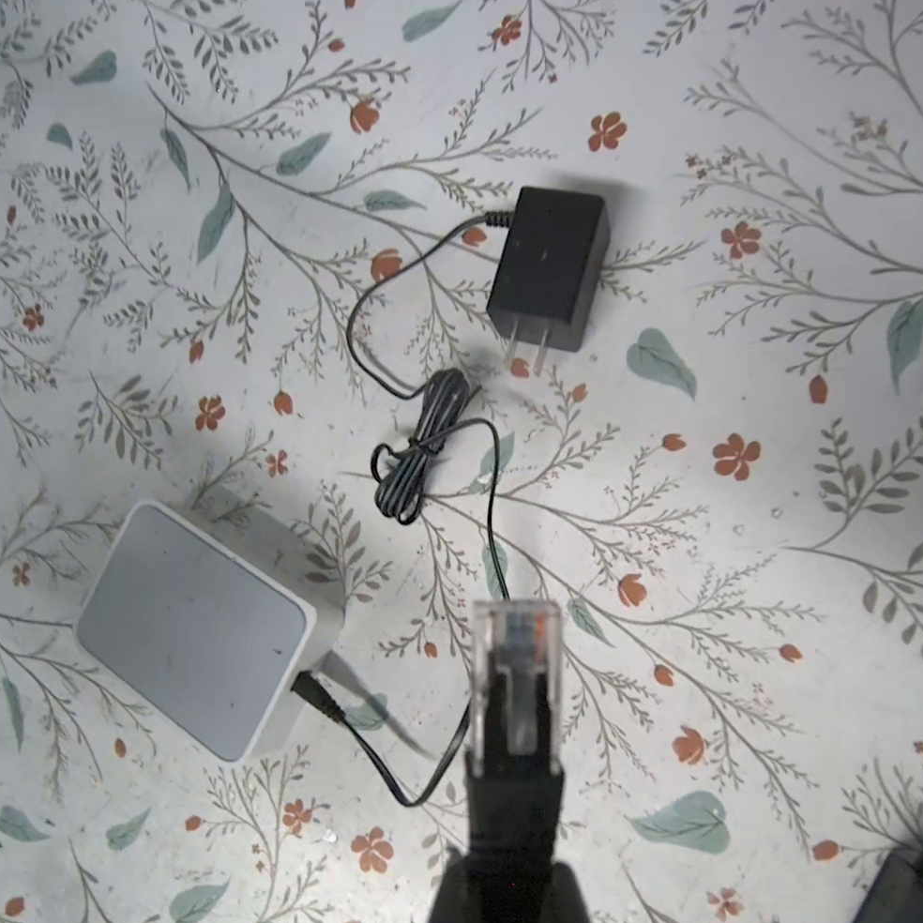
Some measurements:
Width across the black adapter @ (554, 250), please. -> 1.5 inches
